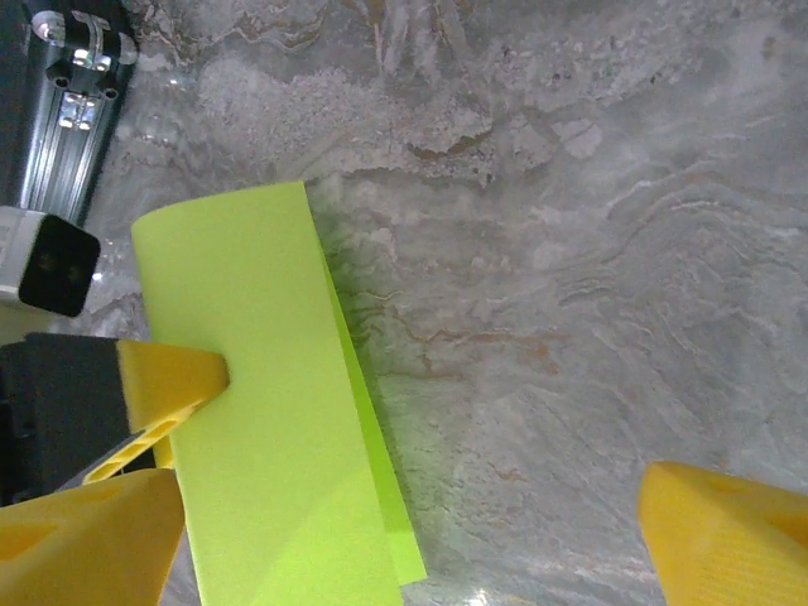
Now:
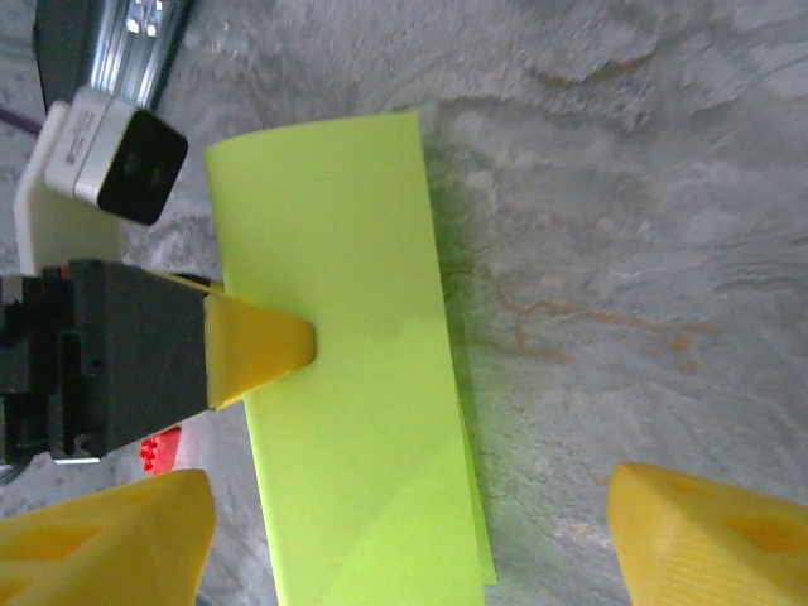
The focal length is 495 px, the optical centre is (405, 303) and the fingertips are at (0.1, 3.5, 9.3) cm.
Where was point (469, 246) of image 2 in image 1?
[378, 292]
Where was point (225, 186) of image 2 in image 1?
[149, 252]
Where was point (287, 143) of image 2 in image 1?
[199, 211]
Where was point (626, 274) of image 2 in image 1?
[498, 300]
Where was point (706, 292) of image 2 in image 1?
[554, 306]
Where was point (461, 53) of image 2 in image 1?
[355, 135]
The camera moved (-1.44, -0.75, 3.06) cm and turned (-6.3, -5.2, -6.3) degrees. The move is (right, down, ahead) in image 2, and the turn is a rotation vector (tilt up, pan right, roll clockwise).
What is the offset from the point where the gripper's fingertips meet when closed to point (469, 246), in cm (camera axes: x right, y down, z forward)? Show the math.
Match in image 1: (378, 292)
Lens distortion: small
Without the rotation = (378, 292) rotated by (6.3, 5.2, 6.3) degrees = (427, 237)
Parallax in x = 427 - 469 = -42 px
Pixels from centre = 427 - 405 = 22 px
Depth = (focal length * move right - pixels from centre * move ahead) / parallax = (495 * (-1.44) - 22 * 3.06) / (-42) = (-712.8 - 67.32) / (-42) = -780.12 / (-42) = 18.6 cm
Right of the camera = (x - centre x) * depth / focal length = (469 - 405) * 18.6 / 495 = 2.4 cm
Down from the camera = (y - centre y) * depth / focal length = (246 - 303) * 18.6 / 495 = -2.1 cm
Offset = (right, down, depth) - fingertips = (2.4, -2.1, 18.6) - (0.1, 3.5, 9.3) = (2.3, -5.6, 9.3) cm
Between the fingers? no
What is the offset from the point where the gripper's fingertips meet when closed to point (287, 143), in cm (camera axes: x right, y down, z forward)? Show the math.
Match in image 1: (199, 211)
Lens distortion: too large to triangulate
Depth ≈ 17.0 cm
Right of the camera = (x - centre x) * depth / focal length = (287 - 405) * 17.0 / 495 = -4.1 cm
Down from the camera = (y - centre y) * depth / focal length = (143 - 303) * 17.0 / 495 = -5.5 cm
Offset = (right, down, depth) - fingertips = (-4.1, -5.5, 17.0) - (0.1, 3.5, 9.3) = (-4.2, -9.0, 7.7) cm
Between the fingers? no
